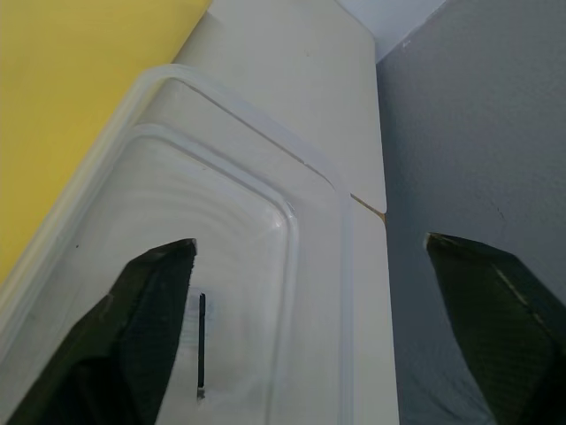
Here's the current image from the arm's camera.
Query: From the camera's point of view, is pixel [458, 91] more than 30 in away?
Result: No.
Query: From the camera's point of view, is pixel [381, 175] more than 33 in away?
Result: No.
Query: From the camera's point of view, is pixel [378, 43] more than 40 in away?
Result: No.
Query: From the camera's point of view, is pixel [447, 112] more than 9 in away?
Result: Yes.
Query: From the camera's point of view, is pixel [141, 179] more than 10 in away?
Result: No.
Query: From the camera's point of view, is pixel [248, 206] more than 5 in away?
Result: Yes.
